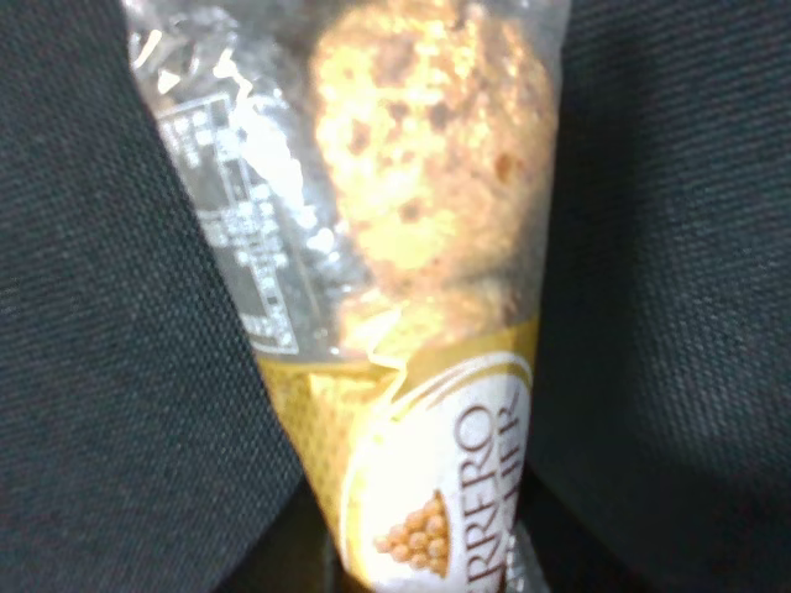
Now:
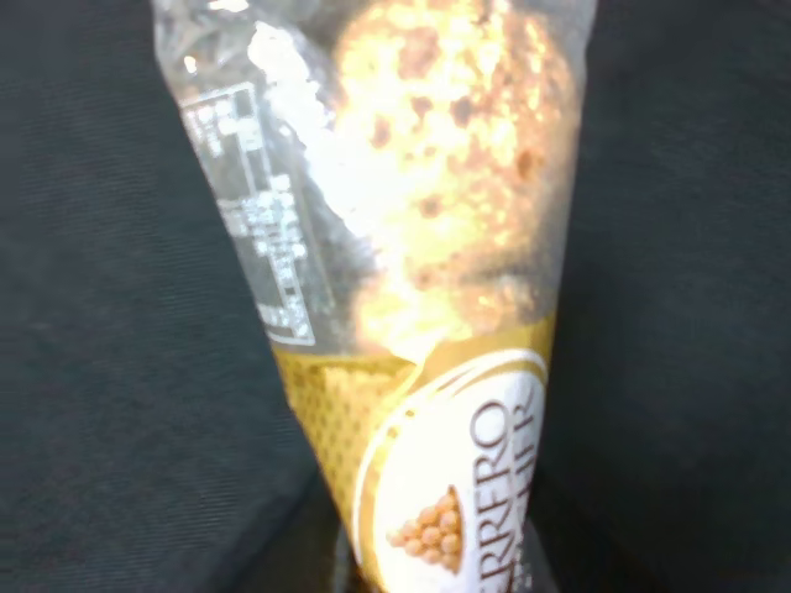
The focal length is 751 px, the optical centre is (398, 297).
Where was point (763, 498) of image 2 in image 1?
[101, 461]
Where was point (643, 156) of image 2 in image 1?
out of view
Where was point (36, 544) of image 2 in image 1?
out of view
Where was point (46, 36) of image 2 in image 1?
out of view
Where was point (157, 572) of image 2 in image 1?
out of view
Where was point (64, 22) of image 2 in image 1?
out of view
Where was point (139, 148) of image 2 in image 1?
out of view
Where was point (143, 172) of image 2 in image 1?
out of view
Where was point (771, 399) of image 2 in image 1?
[38, 287]
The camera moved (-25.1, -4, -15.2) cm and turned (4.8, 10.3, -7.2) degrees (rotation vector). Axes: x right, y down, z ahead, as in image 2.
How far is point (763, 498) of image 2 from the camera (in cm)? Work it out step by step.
In image 1: (101, 461)
Lens distortion: small
With the camera's turn undone = (101, 461) rotated by (-4.8, -10.3, 7.2) degrees = (-103, 495)
Parallax in x = -103 - 763 = -866 px
Pixels from centre = -103 - 398 = -501 px
Depth = (focal length · move right - pixels from centre · move ahead) / parallax = (751 · (-25.1) - (-501) · (-15.2)) / (-866) = (-18850.1 - 7615.2) / (-866) = -26465.3 / (-866) = 30.6 cm
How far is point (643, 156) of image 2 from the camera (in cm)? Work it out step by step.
In image 1: out of view, so can't triangulate
Depth by eye ≈ 27.4 cm
